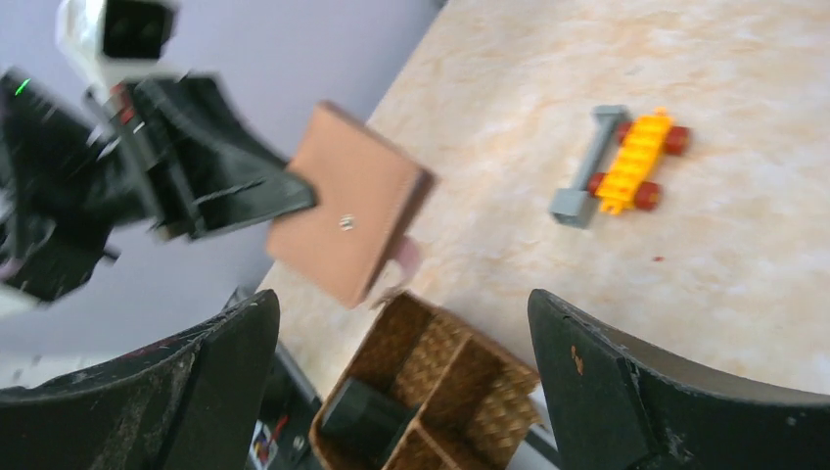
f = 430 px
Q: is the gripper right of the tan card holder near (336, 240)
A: Yes.
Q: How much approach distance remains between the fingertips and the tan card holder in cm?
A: Approximately 7.9cm.
